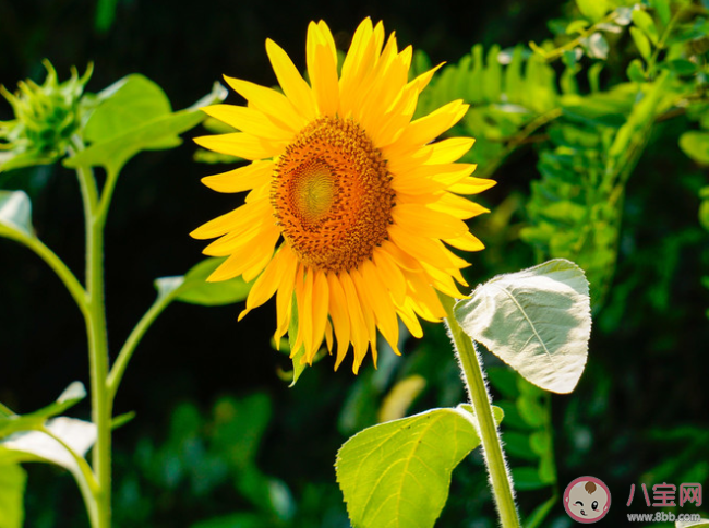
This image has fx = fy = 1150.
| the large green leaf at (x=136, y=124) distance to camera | 25.9 inches |
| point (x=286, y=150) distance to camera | 19.5 inches |
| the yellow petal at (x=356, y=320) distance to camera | 19.5 inches |
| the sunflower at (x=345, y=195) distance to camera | 19.5 inches |
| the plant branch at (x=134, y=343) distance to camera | 25.9 inches |
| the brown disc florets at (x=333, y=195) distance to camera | 19.7 inches |
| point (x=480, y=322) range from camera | 16.8 inches |
